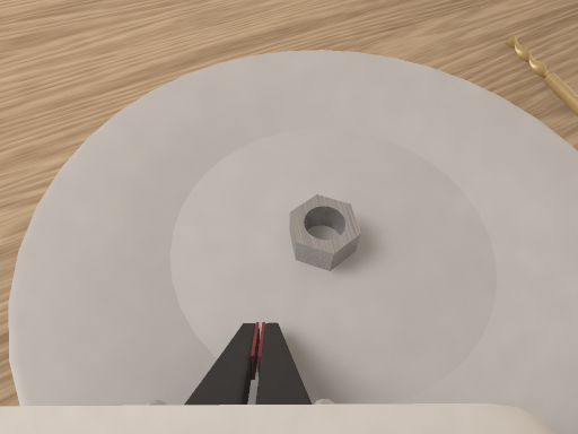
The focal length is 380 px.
The z-distance from the camera to the plate at (x=220, y=253) is 15.8 cm.
The camera depth at the nut at (x=324, y=217) is 16.2 cm.
In this image, the depth of the point at (x=64, y=150) is roughly 19.9 cm.
